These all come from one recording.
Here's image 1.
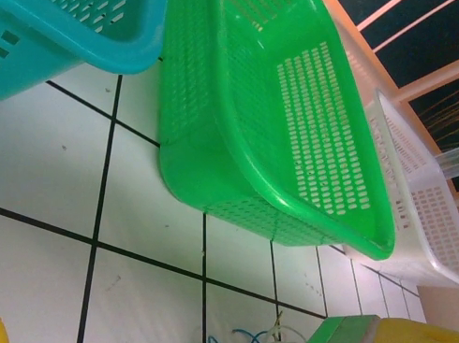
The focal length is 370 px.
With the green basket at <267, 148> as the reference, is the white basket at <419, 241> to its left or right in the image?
Right

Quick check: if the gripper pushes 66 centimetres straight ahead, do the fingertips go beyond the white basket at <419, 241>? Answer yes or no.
Yes

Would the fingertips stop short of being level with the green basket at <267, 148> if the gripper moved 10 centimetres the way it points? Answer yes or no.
Yes

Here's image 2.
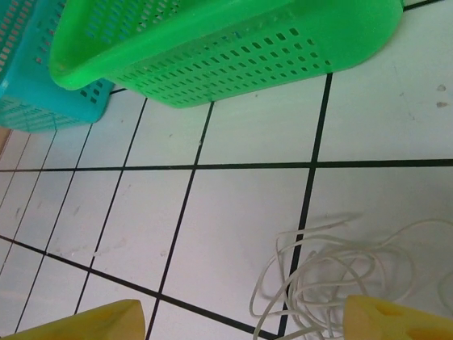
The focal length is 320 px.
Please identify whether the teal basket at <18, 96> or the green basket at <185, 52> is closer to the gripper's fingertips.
The green basket

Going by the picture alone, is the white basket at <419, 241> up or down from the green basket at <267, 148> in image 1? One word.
Down

